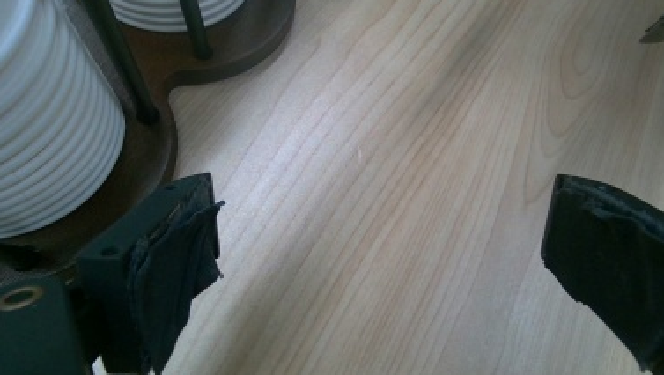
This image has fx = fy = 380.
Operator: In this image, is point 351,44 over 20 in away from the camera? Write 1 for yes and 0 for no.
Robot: 0
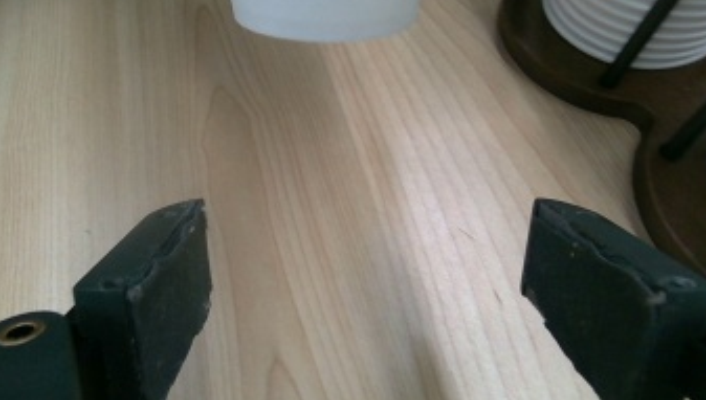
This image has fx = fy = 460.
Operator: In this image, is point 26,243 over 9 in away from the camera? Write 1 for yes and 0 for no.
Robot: 0
